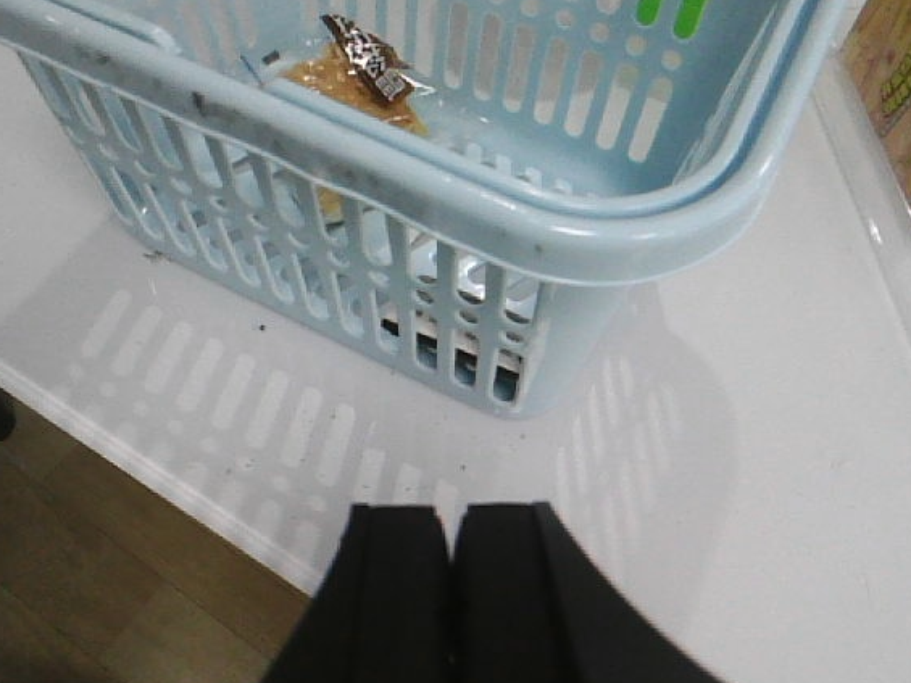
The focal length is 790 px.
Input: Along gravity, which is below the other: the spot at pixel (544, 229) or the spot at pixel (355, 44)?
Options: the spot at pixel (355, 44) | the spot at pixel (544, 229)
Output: the spot at pixel (355, 44)
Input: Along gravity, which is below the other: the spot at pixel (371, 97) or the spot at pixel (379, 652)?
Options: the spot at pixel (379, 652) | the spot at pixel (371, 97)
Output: the spot at pixel (371, 97)
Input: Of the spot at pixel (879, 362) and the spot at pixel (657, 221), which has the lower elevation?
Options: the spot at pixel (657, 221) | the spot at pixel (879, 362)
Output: the spot at pixel (879, 362)
